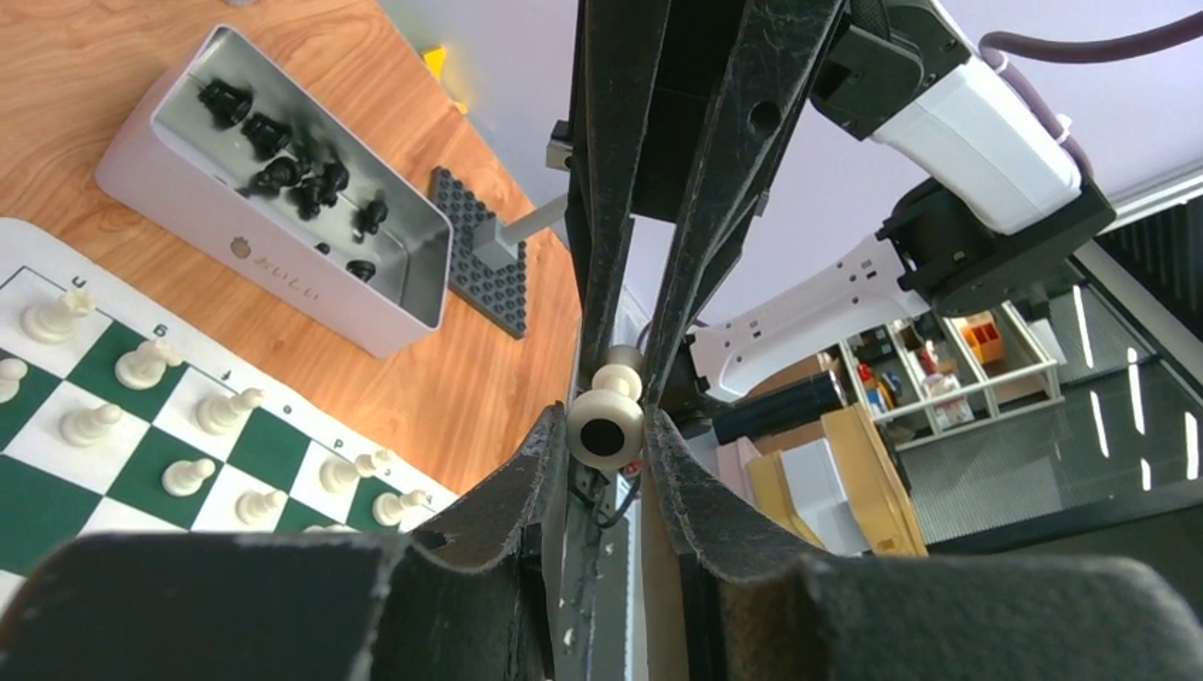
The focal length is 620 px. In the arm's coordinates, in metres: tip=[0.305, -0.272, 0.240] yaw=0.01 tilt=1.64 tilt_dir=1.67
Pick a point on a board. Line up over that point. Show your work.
Board: at (77, 490)
Going straight down, the gripper lands at: (137, 626)
Gap right in the image ≈ -0.046 m
Gap up in the image ≈ 0.038 m
Image right, in the arm's axes = (cos(yaw), sin(yaw)) = (cos(0.01), sin(0.01)) = (1.000, 0.010)
Image up, in the arm's axes = (-sin(yaw), cos(yaw)) = (-0.010, 1.000)
Move = gap right · image right + gap up · image up = -0.046 · (1.000, 0.010) + 0.038 · (-0.010, 1.000) = (-0.046, 0.038) m
New position = tip + move = (0.305, -0.272) + (-0.046, 0.038) = (0.259, -0.234) m
Distance to move = √((-0.046)² + 0.038²) = 0.060 m
Lined up before moving (within 0.02 m)? 0.060 ≥ 0.02, so no
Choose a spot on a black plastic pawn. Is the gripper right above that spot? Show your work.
Black plastic pawn: at (227, 100)
Going straight down, the gripper lands at: (137, 626)
Gap right in the image ≈ -0.106 m (measured in the arm's xy plane; from this camera angle, the point appears right of the landing spot)
Gap up in the image ≈ 0.280 m
Image right, in the arm's axes = (cos(yaw), sin(yaw)) = (cos(0.01), sin(0.01)) = (1.000, 0.010)
Image up, in the arm's axes = (-sin(yaw), cos(yaw)) = (-0.010, 1.000)
Move = gap right · image right + gap up · image up = -0.106 · (1.000, 0.010) + 0.280 · (-0.010, 1.000) = (-0.109, 0.279) m
New position = tip + move = (0.305, -0.272) + (-0.109, 0.279) = (0.196, 0.007) m
Distance to move = √((-0.109)² + 0.279²) = 0.300 m
Lined up (within 0.02 m)? 0.300 ≥ 0.02, so no
